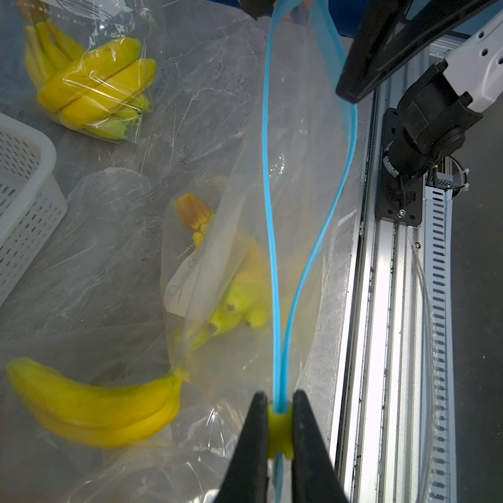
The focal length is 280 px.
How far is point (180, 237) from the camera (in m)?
0.389
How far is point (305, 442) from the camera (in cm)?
7.2
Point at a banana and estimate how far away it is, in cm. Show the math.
Pixel: (115, 55)
Edge pixels: (40, 102), (136, 39)
Size in the image = √((136 − 40)² + (102 − 39)²) = 115 px
Physical size ≈ 14.5 cm
Distance from the camera = focal length × physical size / size in the image = 280 × 14.5 / 115 = 35.3 cm
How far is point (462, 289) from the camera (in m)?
0.410
